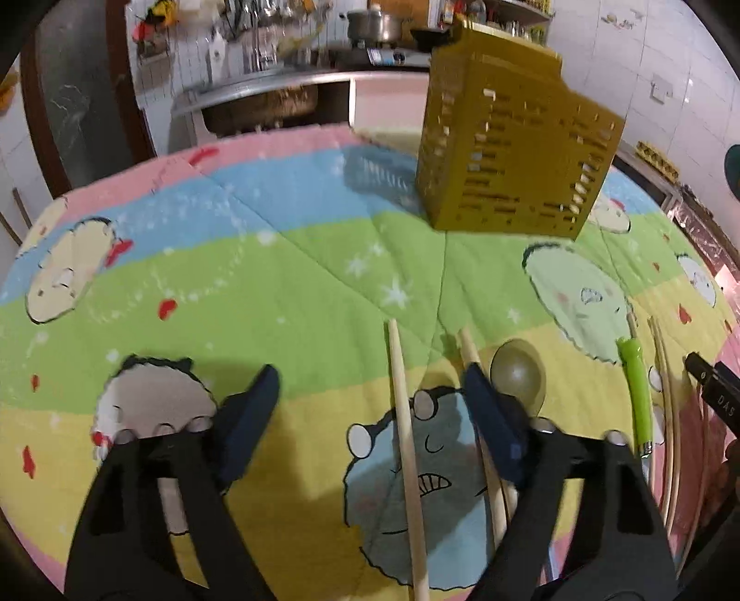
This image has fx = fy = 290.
the spot at (467, 435) camera depth (cm): 11.2
the spot at (152, 240) camera depth (cm): 17.9
the spot at (324, 518) camera depth (cm): 8.8
the spot at (411, 215) camera depth (cm): 20.8
the spot at (416, 220) camera depth (cm): 20.5
the spot at (434, 435) camera depth (cm): 11.3
the spot at (324, 518) → the spot at (434, 435) length (cm): 6.0
the spot at (468, 229) camera distance (cm): 20.4
